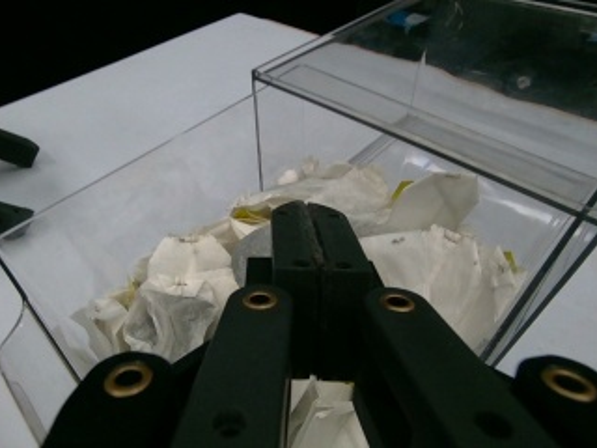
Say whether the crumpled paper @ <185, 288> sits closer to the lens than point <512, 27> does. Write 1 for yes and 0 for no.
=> 1
